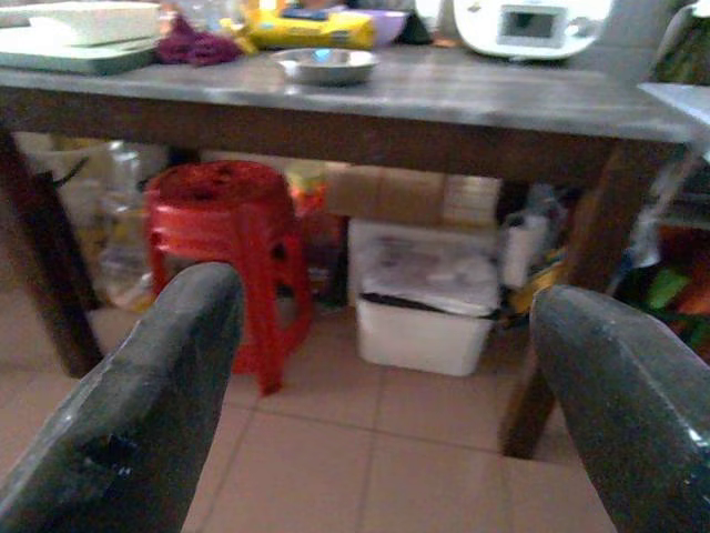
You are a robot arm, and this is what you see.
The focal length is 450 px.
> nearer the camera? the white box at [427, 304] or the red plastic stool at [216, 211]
red plastic stool
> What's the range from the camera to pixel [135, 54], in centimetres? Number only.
68.9
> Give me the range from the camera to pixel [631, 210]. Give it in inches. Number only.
23.9
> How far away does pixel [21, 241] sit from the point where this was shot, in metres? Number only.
0.865
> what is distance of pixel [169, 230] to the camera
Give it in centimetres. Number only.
88.5
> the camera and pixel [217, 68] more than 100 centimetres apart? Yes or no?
No
